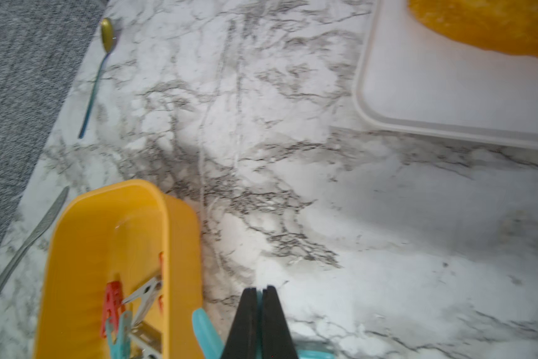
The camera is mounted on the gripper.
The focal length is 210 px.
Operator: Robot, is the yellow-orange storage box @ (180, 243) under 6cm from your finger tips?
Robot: No.
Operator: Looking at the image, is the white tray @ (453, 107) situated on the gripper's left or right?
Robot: For the white tray @ (453, 107), it's right.
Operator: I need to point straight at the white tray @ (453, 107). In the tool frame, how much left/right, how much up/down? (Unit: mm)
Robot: The gripper should go 160mm right and 62mm up.
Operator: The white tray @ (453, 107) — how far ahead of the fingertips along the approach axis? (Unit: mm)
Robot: 119mm ahead.
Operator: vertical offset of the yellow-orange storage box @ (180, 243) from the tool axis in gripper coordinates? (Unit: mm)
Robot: It's 42mm down in the gripper's frame.
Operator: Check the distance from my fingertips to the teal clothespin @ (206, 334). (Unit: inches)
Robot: It's 1.0in.
